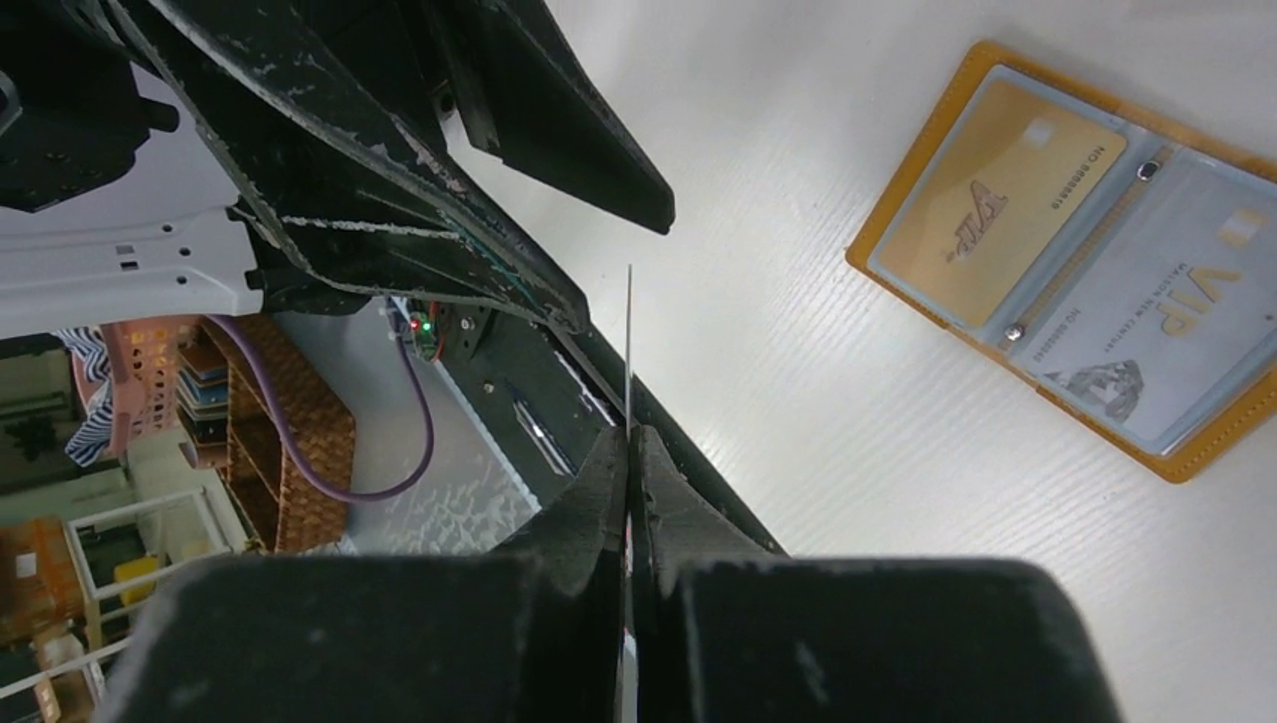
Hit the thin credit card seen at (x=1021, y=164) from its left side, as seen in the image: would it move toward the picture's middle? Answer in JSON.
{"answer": "no"}
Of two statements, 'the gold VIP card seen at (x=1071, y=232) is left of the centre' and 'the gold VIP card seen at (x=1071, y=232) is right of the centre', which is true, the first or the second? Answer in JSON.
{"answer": "the second"}
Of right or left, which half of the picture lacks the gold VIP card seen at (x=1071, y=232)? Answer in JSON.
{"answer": "left"}
